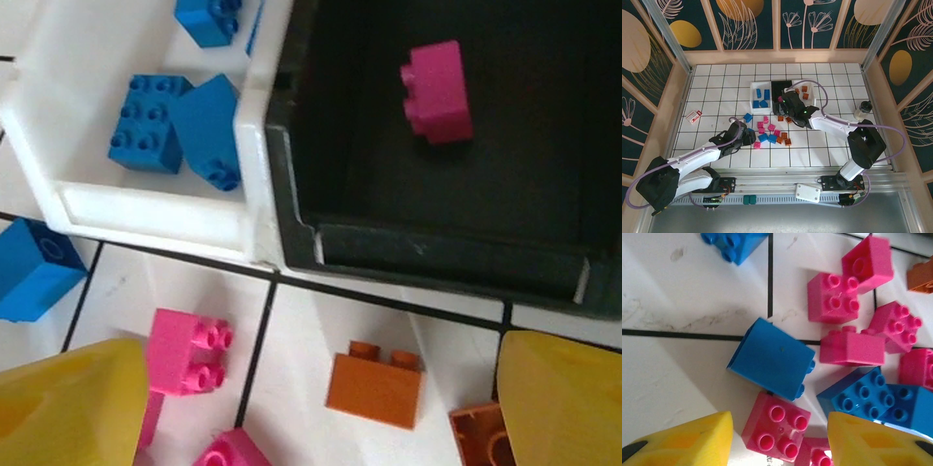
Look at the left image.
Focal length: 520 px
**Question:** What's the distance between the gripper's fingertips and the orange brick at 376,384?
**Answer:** Approx. 9.8cm.

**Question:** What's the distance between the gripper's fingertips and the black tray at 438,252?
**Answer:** Approx. 9.7cm.

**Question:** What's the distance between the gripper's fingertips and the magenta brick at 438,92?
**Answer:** Approx. 14.0cm.

